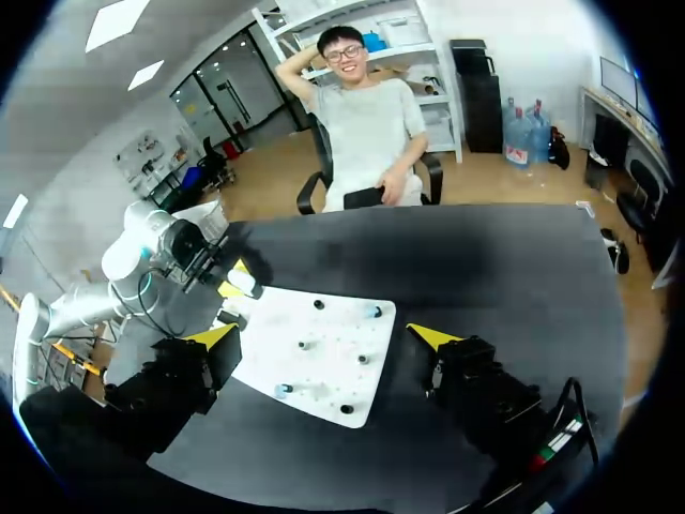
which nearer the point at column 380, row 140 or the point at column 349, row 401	point at column 349, row 401
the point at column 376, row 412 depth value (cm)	19
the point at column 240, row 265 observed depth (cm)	36
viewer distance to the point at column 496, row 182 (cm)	129
